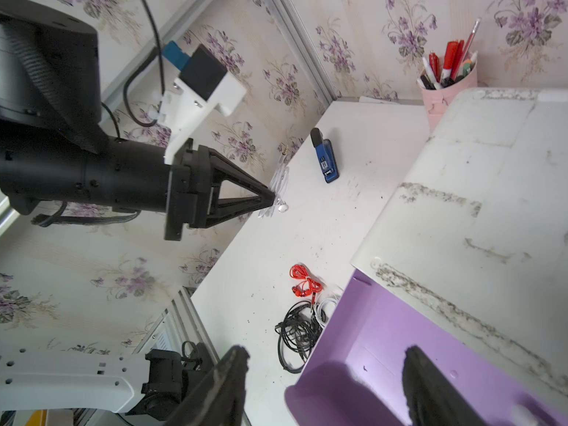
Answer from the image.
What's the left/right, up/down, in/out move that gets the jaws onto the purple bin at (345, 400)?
right by 0.024 meters, down by 0.168 meters, forward by 0.079 meters
